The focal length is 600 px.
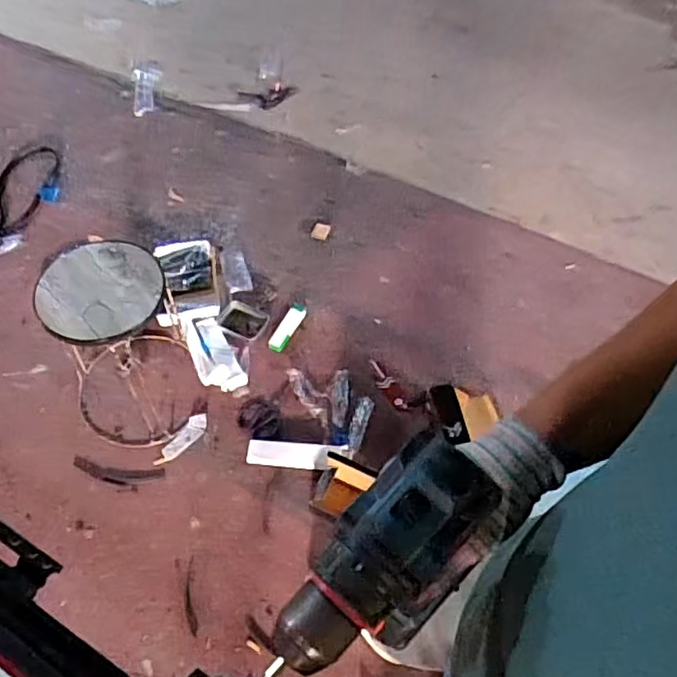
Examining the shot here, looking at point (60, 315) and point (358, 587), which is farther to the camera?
point (60, 315)

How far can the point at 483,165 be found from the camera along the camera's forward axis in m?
2.53

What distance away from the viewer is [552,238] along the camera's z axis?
2.34 metres

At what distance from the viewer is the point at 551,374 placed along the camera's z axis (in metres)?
1.84

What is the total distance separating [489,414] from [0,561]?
1.33 m

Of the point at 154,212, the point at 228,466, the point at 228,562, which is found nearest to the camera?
the point at 228,562

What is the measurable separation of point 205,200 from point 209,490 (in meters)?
1.24

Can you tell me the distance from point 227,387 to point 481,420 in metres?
0.73

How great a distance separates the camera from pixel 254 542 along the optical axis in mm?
1477

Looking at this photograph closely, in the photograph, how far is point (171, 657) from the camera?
1295 mm

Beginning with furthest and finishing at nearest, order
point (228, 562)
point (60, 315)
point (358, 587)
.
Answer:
point (228, 562), point (60, 315), point (358, 587)

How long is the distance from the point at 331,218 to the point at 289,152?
48.4 centimetres

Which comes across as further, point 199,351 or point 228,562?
point 199,351

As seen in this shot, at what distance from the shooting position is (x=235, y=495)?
155.0 centimetres

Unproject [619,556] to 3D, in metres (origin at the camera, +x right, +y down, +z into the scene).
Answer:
(0.115, 0.092, 0.254)

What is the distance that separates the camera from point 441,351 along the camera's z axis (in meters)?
1.90

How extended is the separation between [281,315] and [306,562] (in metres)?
0.79

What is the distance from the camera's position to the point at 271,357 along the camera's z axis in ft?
5.97

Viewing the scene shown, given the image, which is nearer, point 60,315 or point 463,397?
point 60,315

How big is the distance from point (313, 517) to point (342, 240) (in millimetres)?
1072

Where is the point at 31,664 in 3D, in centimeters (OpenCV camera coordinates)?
(-24.1, 25.4, 42.6)

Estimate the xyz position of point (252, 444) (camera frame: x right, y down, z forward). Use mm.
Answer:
(-244, 297, 1604)

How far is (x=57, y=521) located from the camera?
1.49 metres
